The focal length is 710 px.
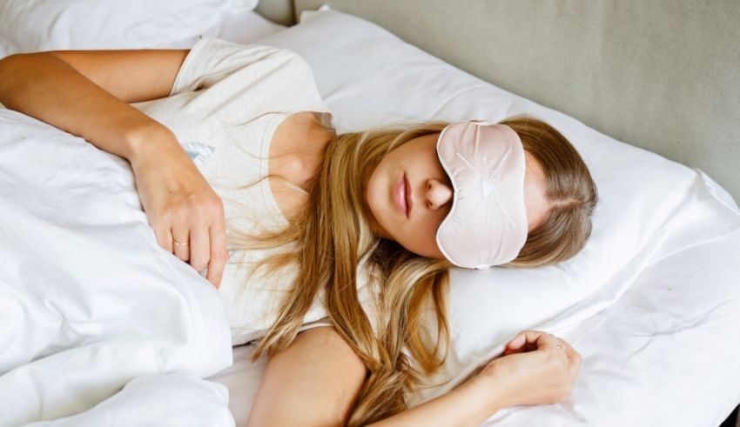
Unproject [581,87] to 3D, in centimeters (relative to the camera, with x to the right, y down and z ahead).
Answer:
(41, -25, 138)

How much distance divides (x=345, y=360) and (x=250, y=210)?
0.30 metres

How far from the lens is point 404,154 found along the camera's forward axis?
45.0 inches

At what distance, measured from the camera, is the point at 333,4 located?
1823 mm

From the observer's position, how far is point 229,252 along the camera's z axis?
46.0 inches

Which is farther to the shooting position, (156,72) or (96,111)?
(156,72)

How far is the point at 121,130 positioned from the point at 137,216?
147 millimetres

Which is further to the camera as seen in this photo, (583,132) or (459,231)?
(583,132)

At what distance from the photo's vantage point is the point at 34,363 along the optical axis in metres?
0.83

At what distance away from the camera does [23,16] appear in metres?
1.63

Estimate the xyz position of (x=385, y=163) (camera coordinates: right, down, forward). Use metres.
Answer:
(0.02, -0.08, 1.15)

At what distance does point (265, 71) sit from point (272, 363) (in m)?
0.53

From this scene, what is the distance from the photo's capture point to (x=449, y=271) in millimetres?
1185

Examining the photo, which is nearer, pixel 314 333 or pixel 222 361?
pixel 222 361

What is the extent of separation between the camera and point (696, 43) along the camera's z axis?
3.91 ft

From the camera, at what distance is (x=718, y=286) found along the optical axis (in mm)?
1142

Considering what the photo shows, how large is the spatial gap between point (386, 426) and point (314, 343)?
9.4 inches

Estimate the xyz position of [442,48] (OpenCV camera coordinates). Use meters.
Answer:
(0.17, -0.38, 1.62)

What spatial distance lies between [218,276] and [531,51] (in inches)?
31.0

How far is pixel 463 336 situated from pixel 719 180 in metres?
0.58

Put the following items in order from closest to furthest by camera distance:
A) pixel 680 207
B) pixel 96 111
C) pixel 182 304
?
pixel 182 304, pixel 96 111, pixel 680 207

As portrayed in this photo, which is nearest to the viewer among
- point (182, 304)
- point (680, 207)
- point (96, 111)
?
point (182, 304)

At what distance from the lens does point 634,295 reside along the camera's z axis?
118cm
